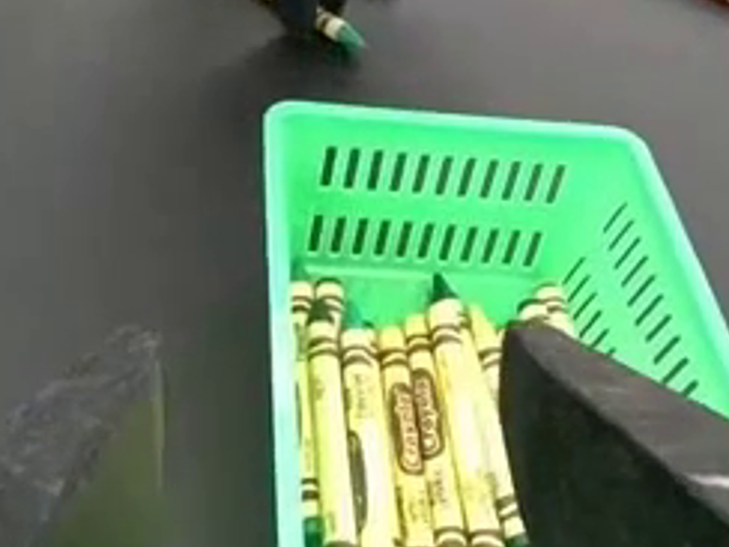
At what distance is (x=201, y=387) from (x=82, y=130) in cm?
11.6

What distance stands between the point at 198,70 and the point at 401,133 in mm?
122

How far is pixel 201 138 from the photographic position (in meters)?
0.347

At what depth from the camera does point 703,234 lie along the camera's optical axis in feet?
1.204

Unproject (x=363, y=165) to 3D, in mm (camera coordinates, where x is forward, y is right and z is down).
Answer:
(291, -1, -32)

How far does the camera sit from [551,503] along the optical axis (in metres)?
0.096

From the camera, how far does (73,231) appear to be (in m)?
0.307

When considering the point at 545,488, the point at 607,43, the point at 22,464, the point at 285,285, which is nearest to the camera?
the point at 22,464

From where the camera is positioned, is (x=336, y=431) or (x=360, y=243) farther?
(x=360, y=243)

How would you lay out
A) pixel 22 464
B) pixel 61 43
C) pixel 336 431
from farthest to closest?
pixel 61 43
pixel 336 431
pixel 22 464

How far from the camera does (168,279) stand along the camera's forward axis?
0.302 meters

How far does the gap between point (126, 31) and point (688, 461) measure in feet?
1.131

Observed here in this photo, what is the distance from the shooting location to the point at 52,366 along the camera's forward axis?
0.272 meters

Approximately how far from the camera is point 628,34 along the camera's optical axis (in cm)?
44.8

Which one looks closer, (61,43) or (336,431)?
(336,431)

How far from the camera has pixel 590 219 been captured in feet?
1.008

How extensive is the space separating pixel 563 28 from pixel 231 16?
0.149 metres

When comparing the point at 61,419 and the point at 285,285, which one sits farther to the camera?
the point at 285,285

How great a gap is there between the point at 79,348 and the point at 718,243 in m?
0.228

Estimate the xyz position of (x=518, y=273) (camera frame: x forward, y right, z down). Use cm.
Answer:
(32.4, 4.8, 0.0)

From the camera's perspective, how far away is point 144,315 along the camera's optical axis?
29.1 centimetres

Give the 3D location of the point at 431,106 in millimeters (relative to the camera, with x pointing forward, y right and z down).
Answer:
(386, 25, -66)
